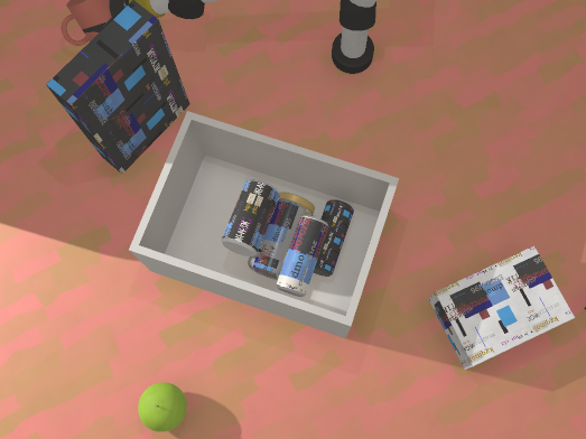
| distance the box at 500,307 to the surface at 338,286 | 0.9 feet |
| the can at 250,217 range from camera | 4.0 feet |
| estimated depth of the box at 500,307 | 4.0 feet |
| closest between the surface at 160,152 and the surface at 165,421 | The surface at 165,421 |
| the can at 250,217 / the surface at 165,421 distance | 1.2 feet |
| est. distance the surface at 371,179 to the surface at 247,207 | 0.7 feet |
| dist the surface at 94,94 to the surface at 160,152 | 0.9 feet |
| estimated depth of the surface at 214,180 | 4.5 feet |
